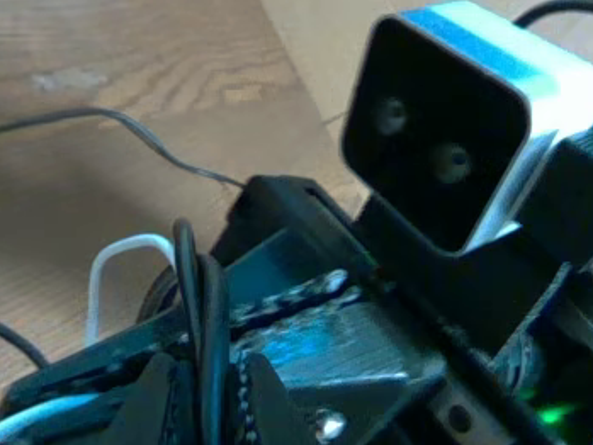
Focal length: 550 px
Question: The spot at x=408, y=135: how much farther than the spot at x=128, y=372?
Answer: By about 2.3 centimetres.

Question: Estimate how far from the lens the spot at x=347, y=291 is.
Answer: The depth is 13.9 centimetres.

Question: Do you think the spot at x=588, y=350 or the spot at x=573, y=196 is closer to the camera?
Answer: The spot at x=573, y=196 is closer.

Question: How much is the distance from the spot at x=128, y=372 to the spot at x=573, y=196?
Answer: Approximately 9.0 centimetres.

Question: How far does the spot at x=150, y=216 lie from the point of view of this shot?
Answer: I'd estimate 44.0 centimetres.

Question: Where along the depth axis is the spot at x=11, y=287, counting from the camera?
Answer: Estimated at 30.6 centimetres.

